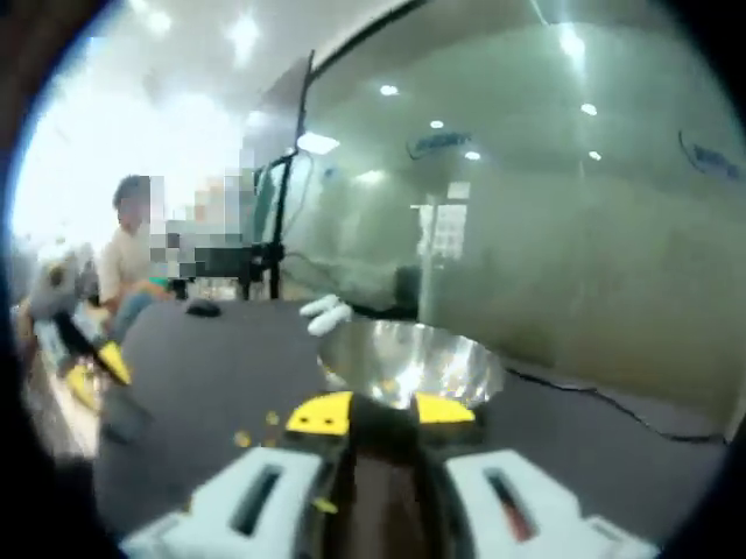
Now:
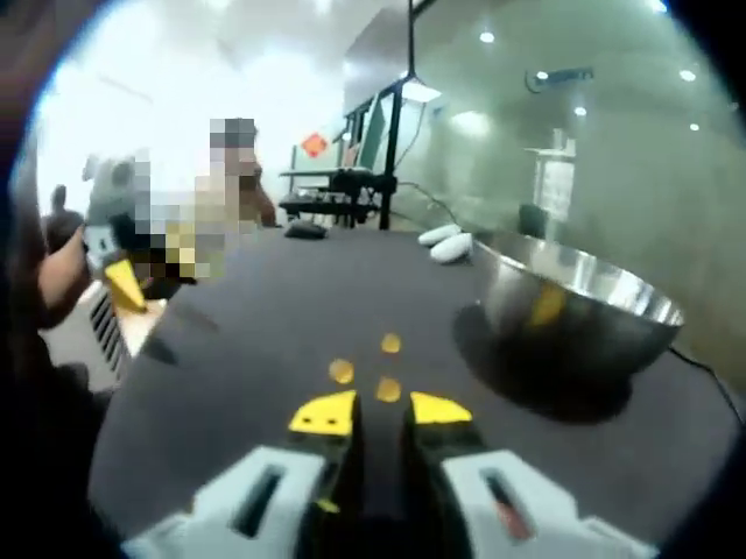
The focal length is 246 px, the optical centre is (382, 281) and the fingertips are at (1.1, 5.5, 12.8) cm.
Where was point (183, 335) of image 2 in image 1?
[125, 418]
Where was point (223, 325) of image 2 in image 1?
[151, 409]
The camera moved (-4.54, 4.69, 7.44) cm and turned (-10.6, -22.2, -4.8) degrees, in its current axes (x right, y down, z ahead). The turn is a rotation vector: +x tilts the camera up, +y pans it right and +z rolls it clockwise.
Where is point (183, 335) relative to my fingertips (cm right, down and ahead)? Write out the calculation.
Same point in image 1: (125, 418)
Lens distortion: too large to triangulate
Depth ≈ 15.8 cm
Right of the camera ≈ -17.4 cm
Down from the camera ≈ 4.8 cm
From the fingertips = (right, down, depth) - fingertips = (-17.4, 4.8, 15.8) - (1.1, 5.5, 12.8) = (-18.5, -0.7, 3.0) cm
Would closing now pinch that exact spot? no
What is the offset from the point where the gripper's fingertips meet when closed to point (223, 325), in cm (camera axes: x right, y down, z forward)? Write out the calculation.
Same point in image 1: (151, 409)
Lens distortion: too large to triangulate
Depth ≈ 18.6 cm
Right of the camera ≈ -14.5 cm
Down from the camera ≈ 4.0 cm
From the fingertips = (right, down, depth) - fingertips = (-14.5, 4.0, 18.6) - (1.1, 5.5, 12.8) = (-15.6, -1.5, 5.8) cm
Would closing now pinch that exact spot? no
